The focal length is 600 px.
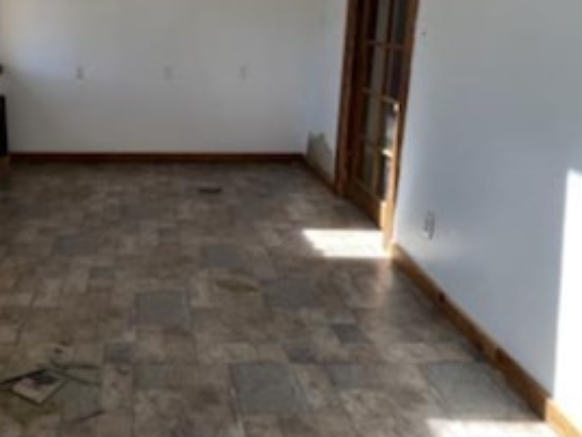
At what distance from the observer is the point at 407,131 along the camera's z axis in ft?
11.9

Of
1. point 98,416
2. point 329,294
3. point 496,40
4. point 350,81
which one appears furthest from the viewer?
point 350,81

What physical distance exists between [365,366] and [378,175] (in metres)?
1.91

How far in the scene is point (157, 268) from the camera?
11.0ft

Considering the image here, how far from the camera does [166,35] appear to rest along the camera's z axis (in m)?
5.13

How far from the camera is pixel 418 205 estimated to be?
11.7 feet

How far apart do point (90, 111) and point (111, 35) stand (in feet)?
2.42

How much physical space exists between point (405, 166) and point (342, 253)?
639mm

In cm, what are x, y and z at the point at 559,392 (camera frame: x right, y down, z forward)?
(88, 58, 246)

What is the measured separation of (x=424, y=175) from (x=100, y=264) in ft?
6.06

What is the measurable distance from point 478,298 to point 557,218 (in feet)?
2.16

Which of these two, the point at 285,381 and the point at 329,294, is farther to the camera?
the point at 329,294

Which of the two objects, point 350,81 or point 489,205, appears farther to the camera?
point 350,81

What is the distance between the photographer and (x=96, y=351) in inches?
100

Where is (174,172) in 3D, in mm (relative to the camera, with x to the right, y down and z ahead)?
(-1048, -413, 5213)

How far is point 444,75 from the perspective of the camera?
10.4ft

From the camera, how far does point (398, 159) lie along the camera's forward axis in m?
3.79

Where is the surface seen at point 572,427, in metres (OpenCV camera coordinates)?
(0.89, 0.67, 2.39)

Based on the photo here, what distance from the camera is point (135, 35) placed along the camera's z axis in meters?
5.07

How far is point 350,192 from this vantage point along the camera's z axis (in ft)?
15.8

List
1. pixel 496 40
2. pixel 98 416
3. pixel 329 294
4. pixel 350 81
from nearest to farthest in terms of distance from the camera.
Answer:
pixel 98 416, pixel 496 40, pixel 329 294, pixel 350 81

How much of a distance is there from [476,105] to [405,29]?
1023mm
